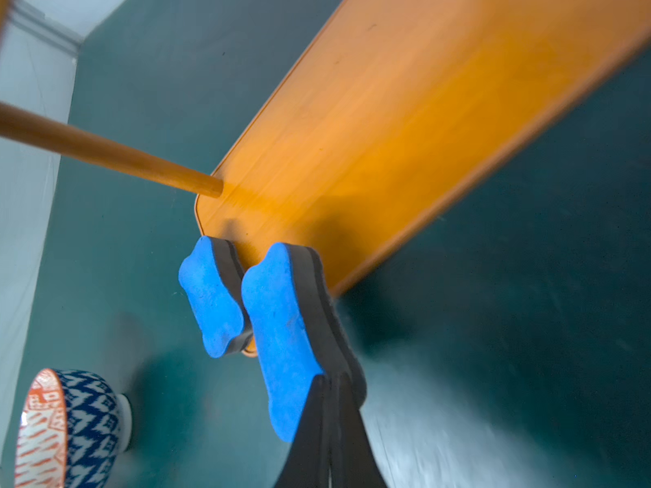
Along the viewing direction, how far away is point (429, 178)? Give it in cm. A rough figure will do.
14 centimeters from the camera.
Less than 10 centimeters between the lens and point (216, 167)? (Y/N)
N
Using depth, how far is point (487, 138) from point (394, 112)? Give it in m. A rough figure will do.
About 0.05 meters.
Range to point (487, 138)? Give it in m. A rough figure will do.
I'd estimate 0.13 meters.
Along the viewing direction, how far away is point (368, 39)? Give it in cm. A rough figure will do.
Around 17 centimeters.
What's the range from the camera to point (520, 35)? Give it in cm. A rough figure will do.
Looks like 12 centimeters.
